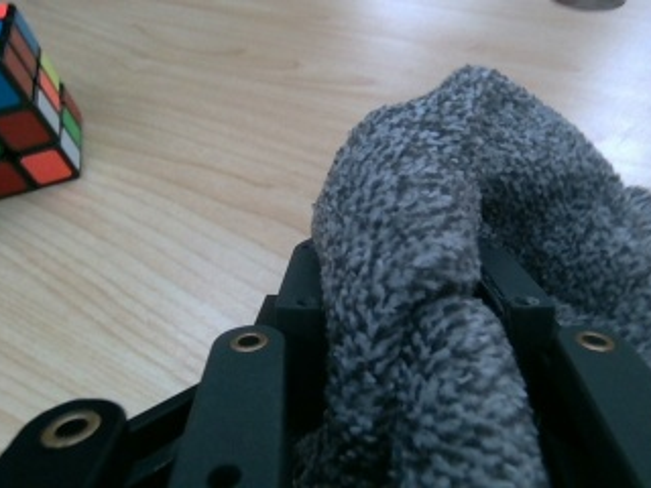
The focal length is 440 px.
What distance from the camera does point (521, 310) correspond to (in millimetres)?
69

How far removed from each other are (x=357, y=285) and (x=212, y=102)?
200 millimetres

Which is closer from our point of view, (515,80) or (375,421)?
(375,421)

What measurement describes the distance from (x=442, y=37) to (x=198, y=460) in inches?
10.97

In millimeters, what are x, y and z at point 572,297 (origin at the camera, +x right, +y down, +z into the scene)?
(60, 13, 103)

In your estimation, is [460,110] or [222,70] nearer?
[460,110]

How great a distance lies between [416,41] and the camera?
0.267 metres

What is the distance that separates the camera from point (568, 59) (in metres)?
0.238

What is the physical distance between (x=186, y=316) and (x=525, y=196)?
0.113 m

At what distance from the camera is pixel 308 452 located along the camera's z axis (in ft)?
0.251

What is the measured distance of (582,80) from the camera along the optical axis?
224 mm

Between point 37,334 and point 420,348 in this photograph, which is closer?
point 420,348

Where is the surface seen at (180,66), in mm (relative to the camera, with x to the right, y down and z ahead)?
(-87, -107, 271)

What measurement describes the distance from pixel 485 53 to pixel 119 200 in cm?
21.0

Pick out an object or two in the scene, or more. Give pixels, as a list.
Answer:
- bunched grey cloth (479, 234)

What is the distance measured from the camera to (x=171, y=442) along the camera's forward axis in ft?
0.218

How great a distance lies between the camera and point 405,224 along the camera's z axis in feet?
0.229

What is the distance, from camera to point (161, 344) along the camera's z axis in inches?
5.78
